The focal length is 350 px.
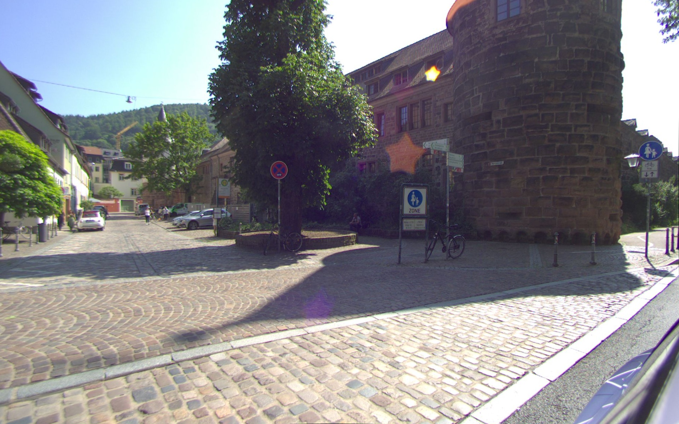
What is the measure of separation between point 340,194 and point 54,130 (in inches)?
1206

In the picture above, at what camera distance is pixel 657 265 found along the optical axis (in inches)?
386

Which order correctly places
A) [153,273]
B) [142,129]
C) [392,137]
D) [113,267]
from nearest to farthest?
[153,273] → [113,267] → [392,137] → [142,129]

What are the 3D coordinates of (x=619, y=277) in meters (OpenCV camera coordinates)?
(6.51, 1.52, 8.04)

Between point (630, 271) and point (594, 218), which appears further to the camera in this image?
point (594, 218)

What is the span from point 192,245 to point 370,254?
807 cm

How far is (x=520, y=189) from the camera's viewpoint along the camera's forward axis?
49.7ft

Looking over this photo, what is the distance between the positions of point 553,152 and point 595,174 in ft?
6.13

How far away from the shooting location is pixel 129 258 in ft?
34.9

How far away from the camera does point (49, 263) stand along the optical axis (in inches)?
369

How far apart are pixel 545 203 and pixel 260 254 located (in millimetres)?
11831

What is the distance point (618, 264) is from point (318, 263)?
8508 millimetres

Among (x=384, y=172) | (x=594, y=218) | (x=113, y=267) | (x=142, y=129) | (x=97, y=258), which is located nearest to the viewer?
(x=113, y=267)

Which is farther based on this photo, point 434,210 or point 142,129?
point 142,129

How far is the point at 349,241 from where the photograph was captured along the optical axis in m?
14.3

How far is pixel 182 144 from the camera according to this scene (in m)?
55.4

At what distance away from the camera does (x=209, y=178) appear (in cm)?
5363

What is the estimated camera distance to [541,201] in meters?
14.8

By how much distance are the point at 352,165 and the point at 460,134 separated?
37.2 ft

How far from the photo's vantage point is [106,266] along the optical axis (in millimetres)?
8777

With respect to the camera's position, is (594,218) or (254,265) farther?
(594,218)

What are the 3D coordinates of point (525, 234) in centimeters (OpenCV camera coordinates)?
(840, 113, 1545)

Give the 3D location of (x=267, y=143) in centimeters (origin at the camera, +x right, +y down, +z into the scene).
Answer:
(-229, -213, 1198)
